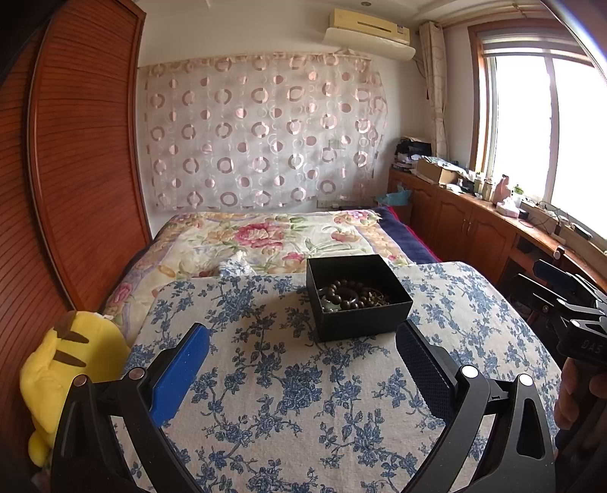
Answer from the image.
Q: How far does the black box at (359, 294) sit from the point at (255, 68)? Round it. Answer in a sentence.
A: The straight-line distance between the point at (255, 68) and the black box at (359, 294) is 2.1 m.
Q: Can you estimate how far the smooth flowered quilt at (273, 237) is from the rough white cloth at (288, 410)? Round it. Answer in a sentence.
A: The actual distance between the rough white cloth at (288, 410) and the smooth flowered quilt at (273, 237) is close to 1.0 m.
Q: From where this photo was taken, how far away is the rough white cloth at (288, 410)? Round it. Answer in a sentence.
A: The distance between the lens and the rough white cloth at (288, 410) is 0.2 m.
